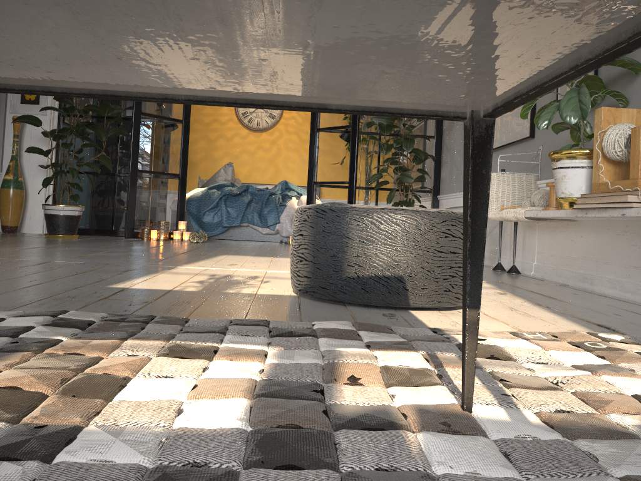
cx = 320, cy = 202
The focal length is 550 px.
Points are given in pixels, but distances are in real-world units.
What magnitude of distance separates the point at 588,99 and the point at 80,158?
4.59 metres

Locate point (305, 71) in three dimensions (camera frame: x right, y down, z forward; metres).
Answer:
(-0.02, -0.15, 0.63)

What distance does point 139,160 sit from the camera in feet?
17.5

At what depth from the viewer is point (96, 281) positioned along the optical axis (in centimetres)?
217

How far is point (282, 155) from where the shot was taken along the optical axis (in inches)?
333

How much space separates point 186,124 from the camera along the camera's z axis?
572 centimetres

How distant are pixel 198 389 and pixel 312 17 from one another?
0.61 meters

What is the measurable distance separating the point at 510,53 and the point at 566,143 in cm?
292

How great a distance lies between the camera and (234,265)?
3.12 metres

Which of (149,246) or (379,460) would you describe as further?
(149,246)

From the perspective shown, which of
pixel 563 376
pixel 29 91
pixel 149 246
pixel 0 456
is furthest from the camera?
pixel 149 246

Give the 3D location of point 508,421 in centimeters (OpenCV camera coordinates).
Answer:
(26, 30, 77)

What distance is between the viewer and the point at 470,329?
2.61 feet

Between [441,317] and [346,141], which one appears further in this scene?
[346,141]

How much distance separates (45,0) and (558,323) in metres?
1.72

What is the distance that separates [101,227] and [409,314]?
4.65 m

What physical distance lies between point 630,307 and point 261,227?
438 cm

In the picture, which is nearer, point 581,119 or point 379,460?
point 379,460

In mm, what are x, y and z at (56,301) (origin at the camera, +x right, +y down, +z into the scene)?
(-794, 297, 1663)

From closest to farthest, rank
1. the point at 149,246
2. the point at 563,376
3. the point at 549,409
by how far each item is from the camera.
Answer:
1. the point at 549,409
2. the point at 563,376
3. the point at 149,246

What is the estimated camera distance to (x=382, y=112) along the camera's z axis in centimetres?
81

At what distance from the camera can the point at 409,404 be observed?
0.82 m

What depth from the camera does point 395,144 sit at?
5244 millimetres
